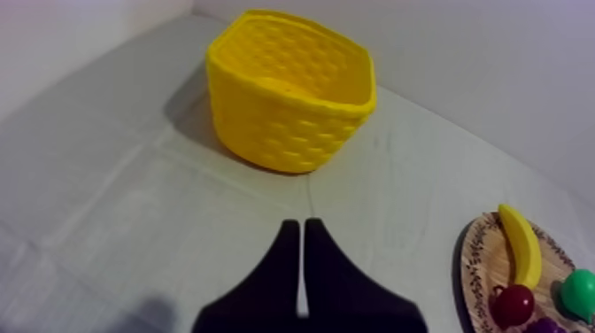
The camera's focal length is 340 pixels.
depth of the spot at pixel <557, 152>
[A] 41.6 inches [B] 24.9 inches [C] 14.9 inches [D] 8.9 inches
B
Please report the distance between the lens and the spot at pixel <321, 166>.
[A] 36.2 inches [B] 74.7 inches [C] 17.6 inches
C
How far is the spot at pixel <321, 166> to the spot at pixel <35, 303>?
[A] 6.8 inches [B] 14.3 inches [C] 3.3 inches [D] 1.6 inches
B
